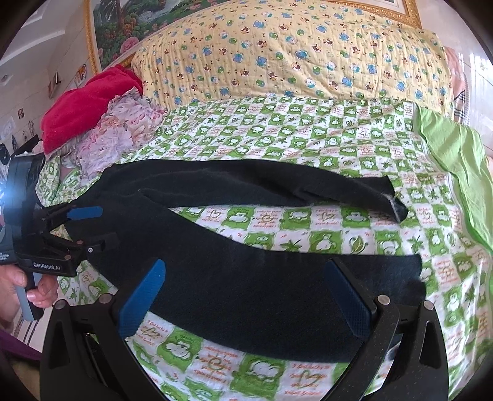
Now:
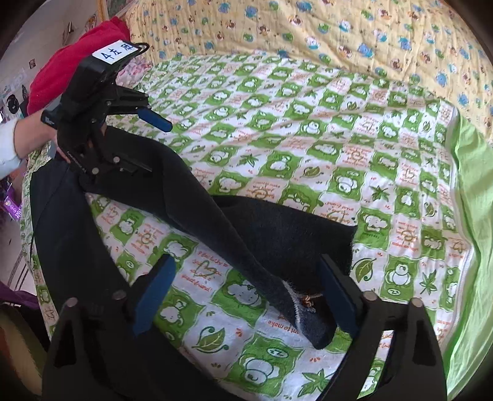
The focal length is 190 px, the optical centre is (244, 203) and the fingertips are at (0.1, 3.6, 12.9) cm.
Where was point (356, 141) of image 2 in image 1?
[361, 143]
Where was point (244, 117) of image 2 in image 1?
[285, 141]
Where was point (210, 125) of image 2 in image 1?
[263, 149]
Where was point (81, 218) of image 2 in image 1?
[181, 224]
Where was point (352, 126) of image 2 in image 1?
[354, 135]
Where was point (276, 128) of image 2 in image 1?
[311, 145]
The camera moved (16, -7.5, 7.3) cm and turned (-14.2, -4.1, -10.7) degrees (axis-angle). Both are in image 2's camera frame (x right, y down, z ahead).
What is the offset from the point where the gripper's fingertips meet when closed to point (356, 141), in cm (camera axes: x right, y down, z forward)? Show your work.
Same point in image 1: (361, 143)
Lens distortion: too large to triangulate
Estimated depth ≈ 22.7 cm
Right of the camera ≈ 15.9 cm
Down from the camera ≈ -8.8 cm
From the fingertips = (right, down, depth) − fingertips = (15.9, -8.8, 22.7) − (0.1, 3.6, 12.9) = (15.8, -12.4, 9.8) cm
Would closing now pinch that exact spot? no
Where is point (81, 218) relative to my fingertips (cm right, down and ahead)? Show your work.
Same point in image 1: (181, 224)
Lens distortion: too large to triangulate
Estimated depth ≈ 19.9 cm
Right of the camera ≈ -23.7 cm
Down from the camera ≈ 2.2 cm
From the fingertips = (right, down, depth) − fingertips = (-23.7, 2.2, 19.9) − (0.1, 3.6, 12.9) = (-23.8, -1.4, 7.0) cm
Would closing now pinch that exact spot? no
